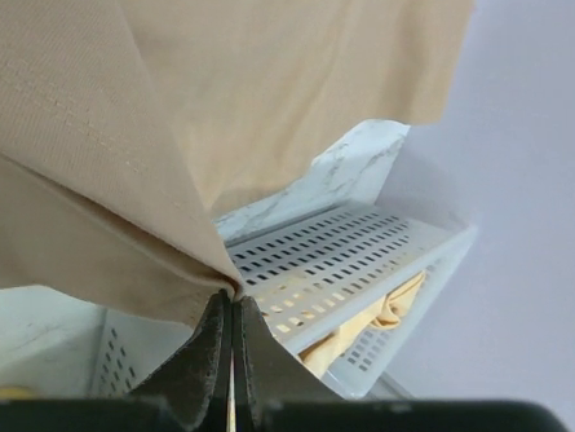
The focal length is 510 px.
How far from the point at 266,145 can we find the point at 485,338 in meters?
0.30

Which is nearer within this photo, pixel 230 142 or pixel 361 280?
pixel 230 142

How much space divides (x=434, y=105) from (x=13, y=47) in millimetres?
331

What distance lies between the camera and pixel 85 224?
0.18 m

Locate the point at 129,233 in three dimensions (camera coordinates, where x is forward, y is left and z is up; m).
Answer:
(0.171, 0.055, -0.006)

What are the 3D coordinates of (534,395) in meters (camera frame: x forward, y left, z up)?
(0.470, -0.222, -0.162)

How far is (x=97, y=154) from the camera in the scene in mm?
158

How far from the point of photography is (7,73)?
0.461 ft

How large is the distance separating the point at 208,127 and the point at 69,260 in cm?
11.5

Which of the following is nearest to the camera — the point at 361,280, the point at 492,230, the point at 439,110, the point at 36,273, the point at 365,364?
the point at 36,273

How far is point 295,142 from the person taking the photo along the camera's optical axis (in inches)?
13.77

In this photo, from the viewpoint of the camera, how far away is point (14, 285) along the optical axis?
7.84 inches

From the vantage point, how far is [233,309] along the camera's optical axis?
0.415ft

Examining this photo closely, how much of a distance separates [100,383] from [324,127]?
23.0cm

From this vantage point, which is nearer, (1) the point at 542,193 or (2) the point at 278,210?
(2) the point at 278,210

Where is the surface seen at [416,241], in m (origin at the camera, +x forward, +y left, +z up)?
(0.407, -0.101, -0.020)

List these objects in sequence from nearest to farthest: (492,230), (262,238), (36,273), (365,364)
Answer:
(36,273)
(262,238)
(492,230)
(365,364)

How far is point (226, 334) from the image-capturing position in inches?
4.27

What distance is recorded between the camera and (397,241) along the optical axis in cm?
40.2

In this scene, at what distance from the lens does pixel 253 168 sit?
0.33 metres

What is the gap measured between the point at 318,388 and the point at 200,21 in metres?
0.19

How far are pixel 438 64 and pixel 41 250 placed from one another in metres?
0.31

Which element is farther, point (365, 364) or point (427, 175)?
point (365, 364)
